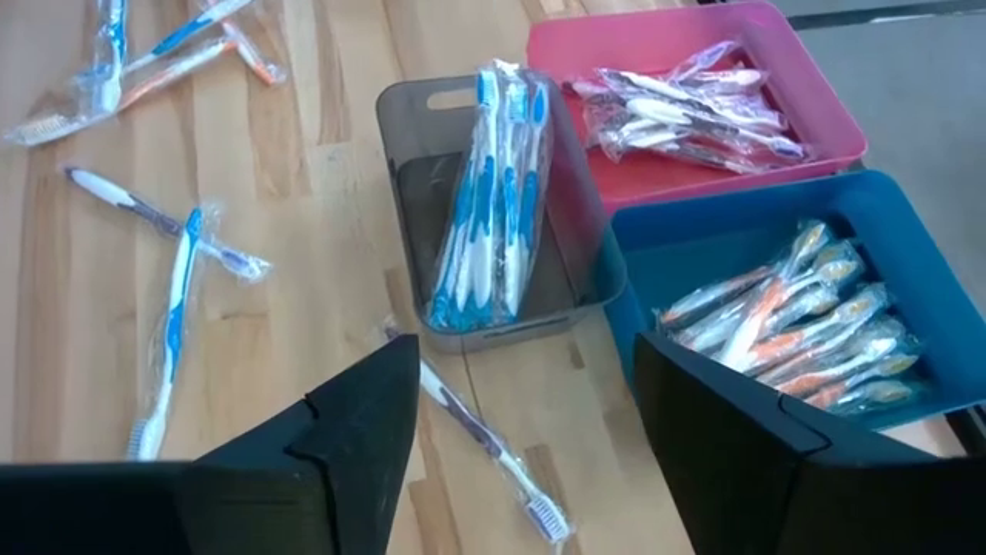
Which way, and how far, should the hand shift sideways to be centered on the pink tray located at x=641, y=40 in centimetres? A rough figure will do. Spell it out. -> right by thirteen centimetres
so is the toothbrush located at x=148, y=429 left of the tool tip or what
Reply YES or NO. -> YES
Tool tip moves 60 centimetres along its heading. Still short of the pink tray located at x=641, y=40 afterwards? Reply YES or NO. -> NO
What is the vertical displacement of the pink tray located at x=641, y=40 from the gripper axis in the gripper's own frame in centimetres? A rough figure will do. Spell it out. -> up by nine centimetres
Looking at this photo, what's the depth of the toothbrush located at x=148, y=429 in centimetres? A rough figure will do. Spell it out. -> thirty-two centimetres
Find the gripper-frame vertical offset from the pointing axis to the toothbrush located at x=148, y=429. [centimetres] A rough figure will do. Spell it out. -> down by fifteen centimetres
